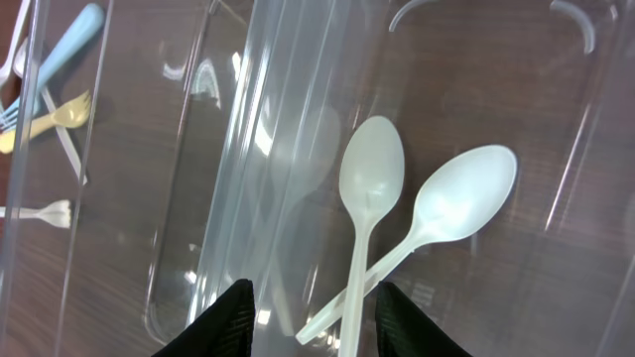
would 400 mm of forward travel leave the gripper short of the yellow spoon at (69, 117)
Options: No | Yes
No
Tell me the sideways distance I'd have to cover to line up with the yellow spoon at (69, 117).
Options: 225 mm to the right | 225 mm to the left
225 mm to the left
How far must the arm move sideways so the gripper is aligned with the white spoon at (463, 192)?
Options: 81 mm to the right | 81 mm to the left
81 mm to the right
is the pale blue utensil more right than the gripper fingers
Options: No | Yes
No
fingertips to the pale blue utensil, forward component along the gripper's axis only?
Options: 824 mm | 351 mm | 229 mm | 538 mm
229 mm
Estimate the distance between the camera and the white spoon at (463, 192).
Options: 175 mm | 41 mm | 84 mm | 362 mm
175 mm
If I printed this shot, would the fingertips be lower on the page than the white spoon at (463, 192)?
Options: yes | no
yes
